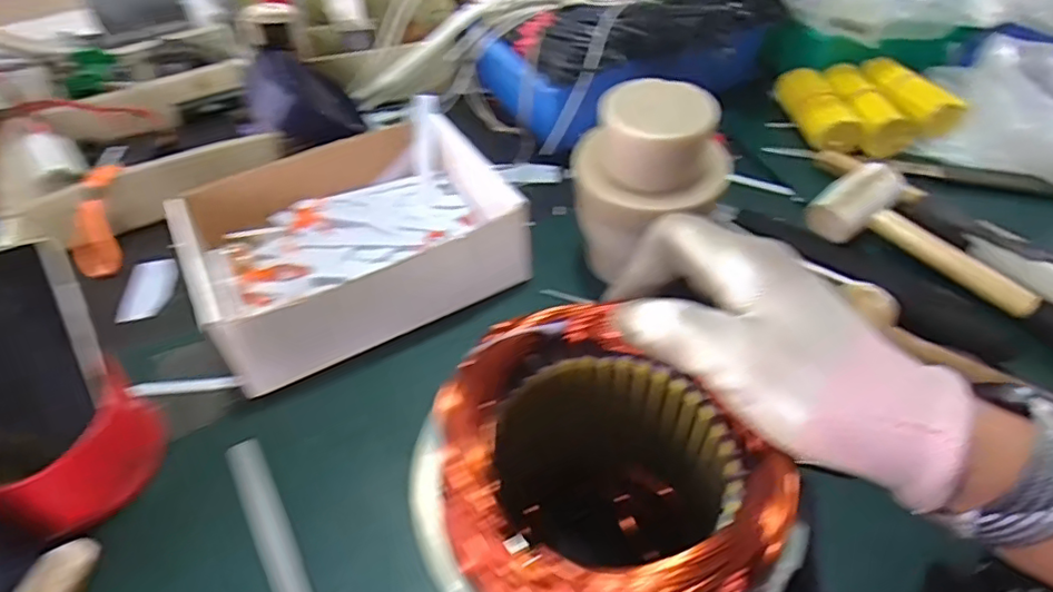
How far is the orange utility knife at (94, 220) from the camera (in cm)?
55.9
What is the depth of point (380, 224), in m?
0.484
